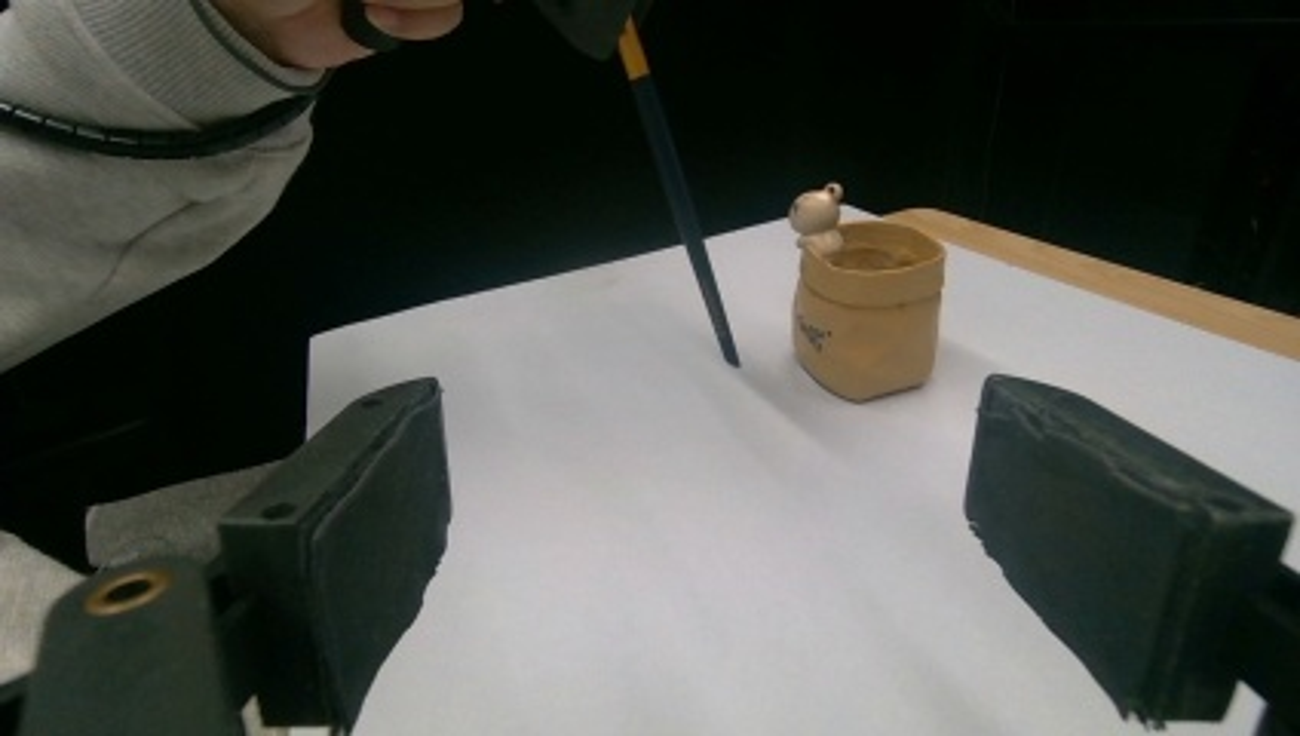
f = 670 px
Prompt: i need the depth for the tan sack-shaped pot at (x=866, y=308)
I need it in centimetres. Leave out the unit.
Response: 33.3

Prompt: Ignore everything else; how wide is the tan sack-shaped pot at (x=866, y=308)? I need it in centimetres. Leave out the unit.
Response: 7.6

